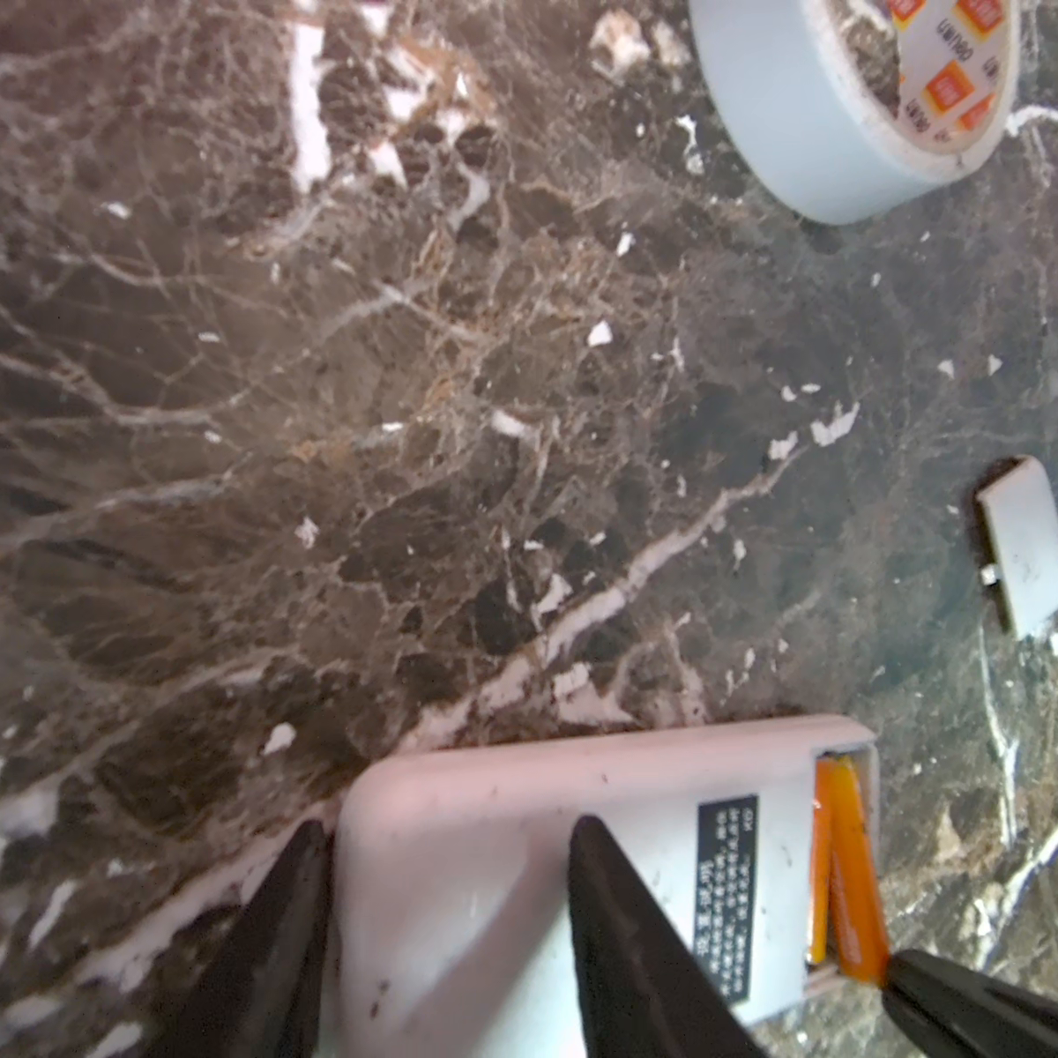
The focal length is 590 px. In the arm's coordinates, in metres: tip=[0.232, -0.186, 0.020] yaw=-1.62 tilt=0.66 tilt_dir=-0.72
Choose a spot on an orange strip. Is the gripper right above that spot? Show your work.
Orange strip: pixel (859, 912)
Spot straight below the gripper: (438, 854)
Offset right in the image ≈ 0.091 m
Offset up in the image ≈ -0.027 m
Image right, in the arm's axes = (cos(yaw), sin(yaw)) = (cos(-1.62), sin(-1.62)) = (-0.049, -0.999)
Image up, in the arm's axes = (-sin(yaw), cos(yaw)) = (0.999, -0.049)
Move = offset right × image right + offset up × image up = 0.091 × (-0.049, -0.999) + (-0.027) × (0.999, -0.049) = (-0.031, -0.090) m
New position = tip + move = (0.232, -0.186) + (-0.031, -0.090) = (0.201, -0.276) m
Distance to move = √((-0.031)² + (-0.090)²) = 0.095 m
Lined up (within 0.02 m)? 0.095 ≥ 0.02, so no
